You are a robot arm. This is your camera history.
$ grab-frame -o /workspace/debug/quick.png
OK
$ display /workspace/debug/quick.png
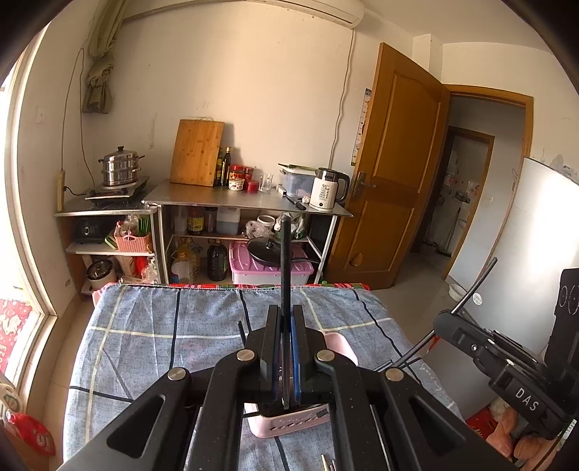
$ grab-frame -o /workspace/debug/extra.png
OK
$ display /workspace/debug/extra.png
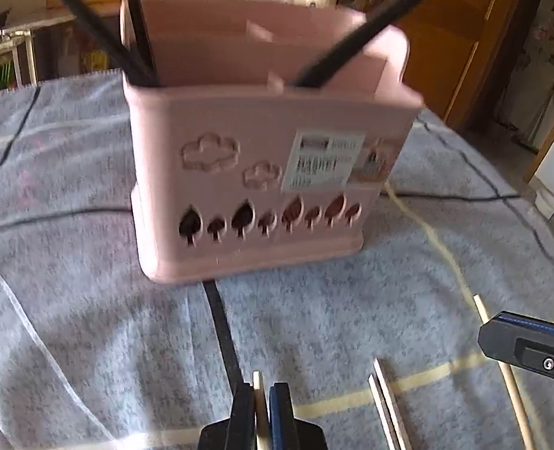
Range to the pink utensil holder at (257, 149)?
15.8 cm
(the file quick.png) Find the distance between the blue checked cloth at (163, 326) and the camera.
40.8 cm
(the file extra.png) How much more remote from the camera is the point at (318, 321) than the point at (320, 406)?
3.6 cm
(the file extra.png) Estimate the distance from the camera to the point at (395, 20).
12.7 cm
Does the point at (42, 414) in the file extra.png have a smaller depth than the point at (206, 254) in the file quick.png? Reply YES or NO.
YES
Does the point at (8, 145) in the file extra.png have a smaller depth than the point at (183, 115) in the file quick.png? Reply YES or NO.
YES
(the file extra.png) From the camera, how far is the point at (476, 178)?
36.8 cm
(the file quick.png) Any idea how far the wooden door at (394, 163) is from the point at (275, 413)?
157.1 cm
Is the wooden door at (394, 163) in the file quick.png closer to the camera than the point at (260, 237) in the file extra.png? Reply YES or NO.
NO
